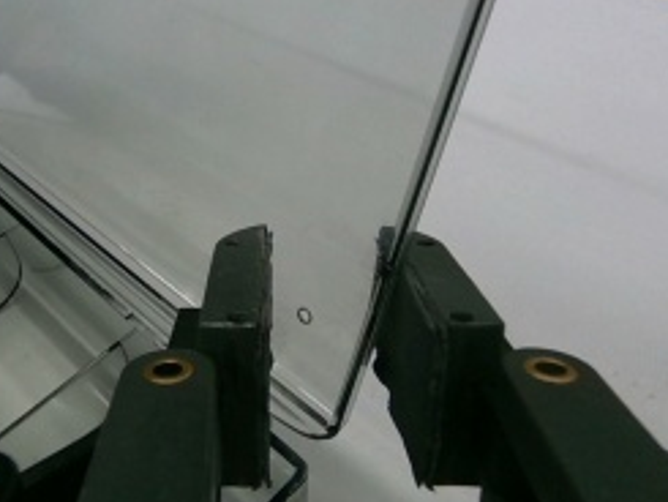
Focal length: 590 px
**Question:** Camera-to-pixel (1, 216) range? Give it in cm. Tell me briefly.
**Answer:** Around 20.8 centimetres.

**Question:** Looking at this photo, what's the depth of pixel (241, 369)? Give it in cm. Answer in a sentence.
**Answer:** Its depth is about 7.2 centimetres.

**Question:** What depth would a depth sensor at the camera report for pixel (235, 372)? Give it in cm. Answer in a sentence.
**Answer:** Its depth is about 7.2 centimetres.

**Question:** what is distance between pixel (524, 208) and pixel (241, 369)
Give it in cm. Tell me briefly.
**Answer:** roughly 16.3 centimetres

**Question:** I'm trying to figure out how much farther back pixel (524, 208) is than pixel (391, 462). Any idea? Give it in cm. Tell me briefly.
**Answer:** Around 6.2 centimetres deeper.

